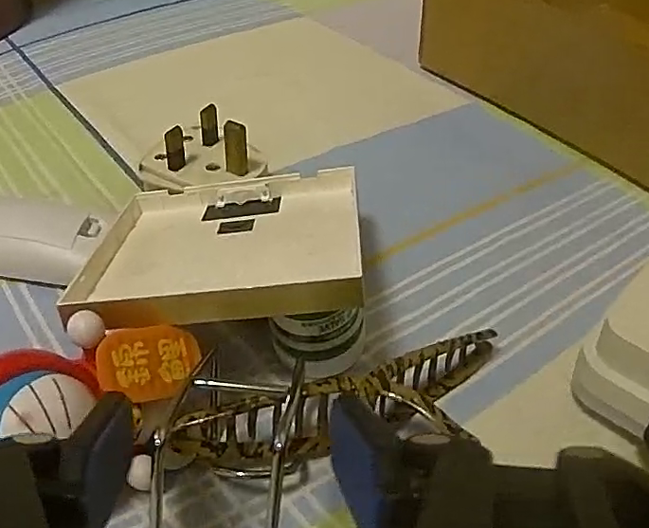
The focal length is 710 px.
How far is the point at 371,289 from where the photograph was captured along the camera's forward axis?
0.261 meters

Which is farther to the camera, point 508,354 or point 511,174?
point 511,174

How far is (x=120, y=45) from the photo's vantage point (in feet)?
1.366

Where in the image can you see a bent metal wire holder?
(217, 477)

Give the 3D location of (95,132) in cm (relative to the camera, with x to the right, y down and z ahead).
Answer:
(-11.6, -6.7, 34.2)

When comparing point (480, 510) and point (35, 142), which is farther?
point (35, 142)

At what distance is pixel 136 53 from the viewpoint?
408mm

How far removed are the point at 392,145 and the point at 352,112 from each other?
0.117 feet

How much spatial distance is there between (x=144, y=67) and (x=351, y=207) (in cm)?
22.2

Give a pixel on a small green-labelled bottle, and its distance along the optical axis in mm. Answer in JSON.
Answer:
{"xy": [316, 335], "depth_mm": 217}

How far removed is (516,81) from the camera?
13.69 inches

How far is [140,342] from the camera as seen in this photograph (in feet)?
0.608

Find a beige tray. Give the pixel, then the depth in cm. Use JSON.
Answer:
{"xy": [236, 249], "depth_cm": 22.5}

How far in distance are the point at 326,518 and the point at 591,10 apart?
1.447ft

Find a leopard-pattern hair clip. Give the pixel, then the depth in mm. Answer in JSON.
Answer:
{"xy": [406, 382], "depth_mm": 225}

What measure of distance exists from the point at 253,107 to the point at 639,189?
20.1cm

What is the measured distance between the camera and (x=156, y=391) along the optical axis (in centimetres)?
18.4

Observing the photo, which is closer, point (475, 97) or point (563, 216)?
point (563, 216)

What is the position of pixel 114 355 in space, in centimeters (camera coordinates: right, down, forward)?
(-5.5, 2.4, 17.9)

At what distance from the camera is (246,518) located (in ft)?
0.618

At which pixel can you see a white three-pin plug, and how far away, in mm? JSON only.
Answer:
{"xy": [203, 150], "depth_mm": 291}

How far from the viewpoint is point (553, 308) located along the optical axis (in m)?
0.256
